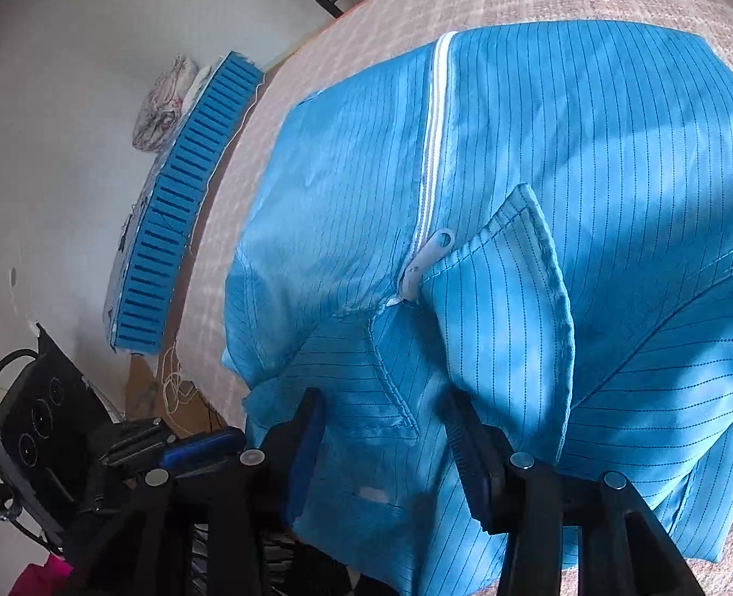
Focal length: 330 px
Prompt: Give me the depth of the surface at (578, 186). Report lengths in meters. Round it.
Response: The depth at the surface at (578, 186) is 0.08 metres.

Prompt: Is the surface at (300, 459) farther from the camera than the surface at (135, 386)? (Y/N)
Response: N

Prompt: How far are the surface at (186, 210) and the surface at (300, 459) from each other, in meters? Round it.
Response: The Euclidean distance from the surface at (186, 210) to the surface at (300, 459) measures 1.90 metres.

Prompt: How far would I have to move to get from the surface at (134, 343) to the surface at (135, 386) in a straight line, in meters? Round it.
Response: Taking depth into account, the surface at (134, 343) and the surface at (135, 386) are 0.75 metres apart.

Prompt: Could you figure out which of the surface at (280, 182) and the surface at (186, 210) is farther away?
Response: Between the surface at (280, 182) and the surface at (186, 210), the greater distance from the camera belongs to the surface at (186, 210).

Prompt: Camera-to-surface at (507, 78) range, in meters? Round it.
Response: The surface at (507, 78) sits 0.10 metres from the camera.

